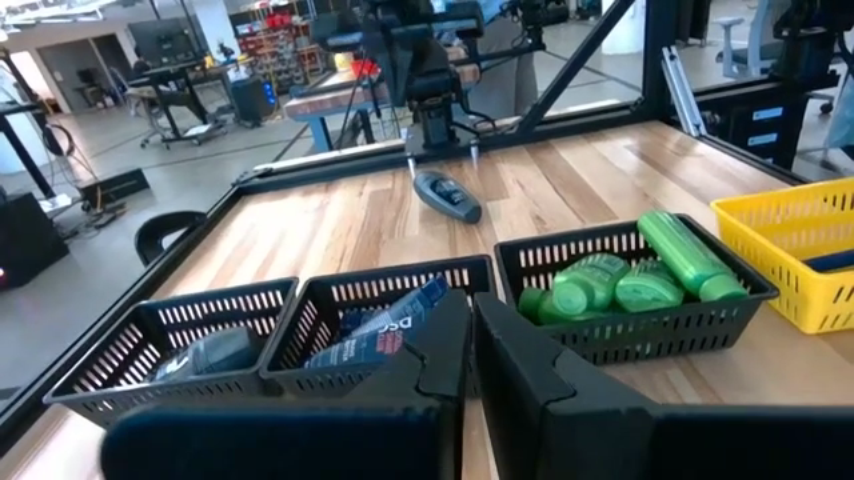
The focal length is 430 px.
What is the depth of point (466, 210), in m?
0.522
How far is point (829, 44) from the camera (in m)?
0.678
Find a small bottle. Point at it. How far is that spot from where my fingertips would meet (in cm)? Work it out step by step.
Where the fingertips would meet: pixel (470, 320), depth ≈ 11.0 cm
Small bottle: pixel (647, 291), depth ≈ 27.6 cm
Forward = object depth − fingertip depth = 27.6 − 11.0 = 16.6 cm
Right of the fingertips ≈ 13.0 cm
Down from the fingertips ≈ 1.1 cm
Straight-line distance = √(forward² + right² + down²) = √(16.6² + 13.0² + 1.1²) = 21.1 cm
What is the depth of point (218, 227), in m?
0.681
